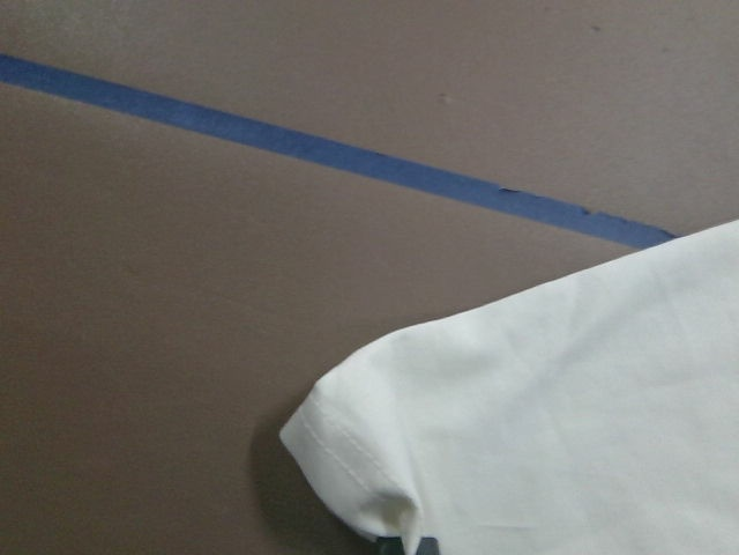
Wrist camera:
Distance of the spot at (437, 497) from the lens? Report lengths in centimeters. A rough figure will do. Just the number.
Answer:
17
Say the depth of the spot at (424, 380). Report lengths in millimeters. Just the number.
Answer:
173
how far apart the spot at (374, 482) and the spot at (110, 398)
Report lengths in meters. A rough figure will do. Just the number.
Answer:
0.08
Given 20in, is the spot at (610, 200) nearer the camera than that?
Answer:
Yep
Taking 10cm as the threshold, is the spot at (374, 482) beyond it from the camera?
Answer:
Yep
